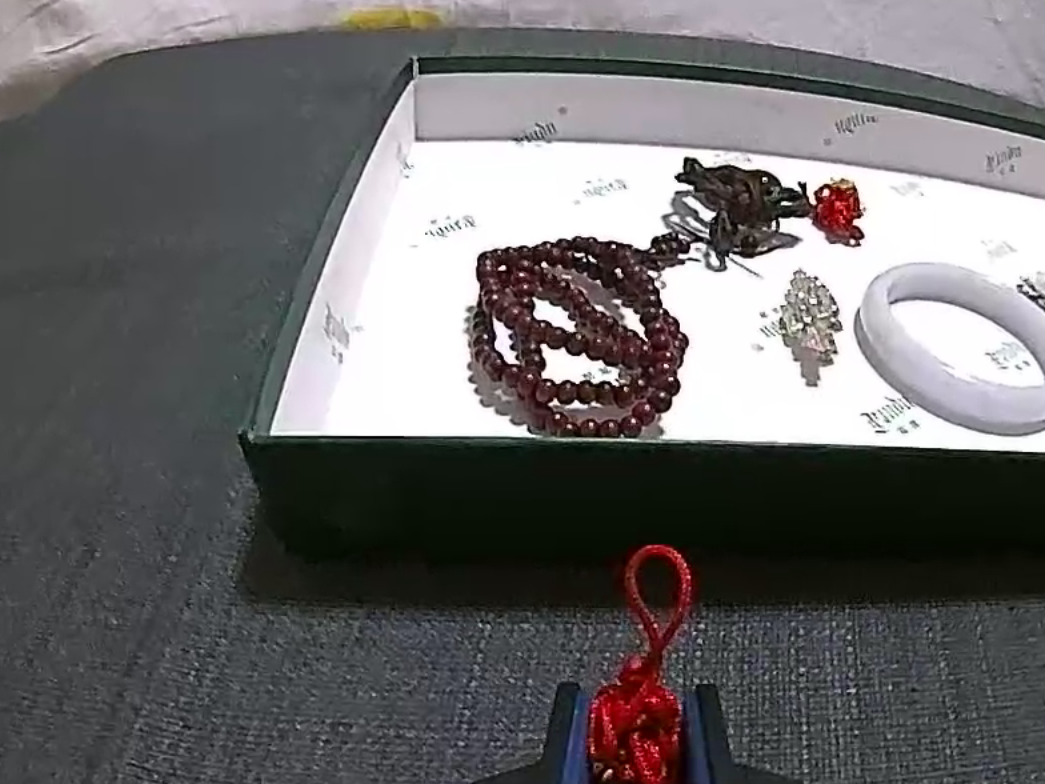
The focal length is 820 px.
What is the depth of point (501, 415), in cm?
18.9
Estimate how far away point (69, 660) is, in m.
0.134
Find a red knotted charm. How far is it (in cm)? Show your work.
Location: (635, 722)
Edge pixels: (588, 714), (680, 717)
Apparent span = √((680 − 588)² + (717 − 714)²) = 92 px
Actual span ≈ 1.3 cm
Depth = focal length × actual span ÷ apparent span = 820 × 1.3 ÷ 92 = 11.6 cm
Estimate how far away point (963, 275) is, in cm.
24.3
